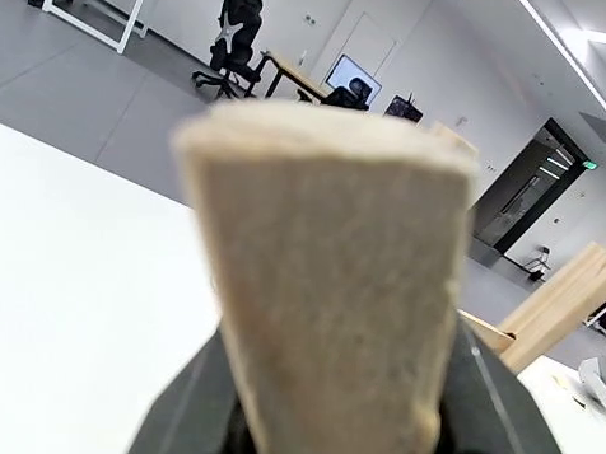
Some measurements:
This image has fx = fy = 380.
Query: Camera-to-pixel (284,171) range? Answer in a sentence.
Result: Seen from the camera, pixel (284,171) lies at a depth of 4.9 cm.
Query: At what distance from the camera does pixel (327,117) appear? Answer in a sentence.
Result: The camera depth at pixel (327,117) is 5.7 cm.
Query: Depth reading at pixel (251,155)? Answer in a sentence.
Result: The camera is separated from pixel (251,155) by 4.9 cm.
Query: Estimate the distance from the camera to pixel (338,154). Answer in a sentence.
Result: Looking through the camera, pixel (338,154) is about 4.8 cm away.
